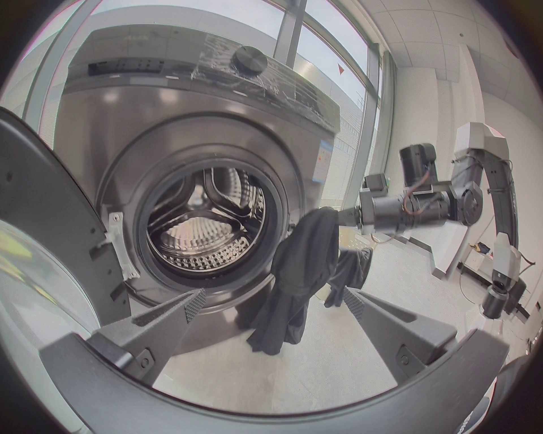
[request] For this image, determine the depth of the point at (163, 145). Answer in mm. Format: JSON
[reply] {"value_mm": 170}
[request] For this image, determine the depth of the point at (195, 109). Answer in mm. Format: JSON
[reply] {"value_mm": 167}
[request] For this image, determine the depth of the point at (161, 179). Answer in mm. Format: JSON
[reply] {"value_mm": 184}
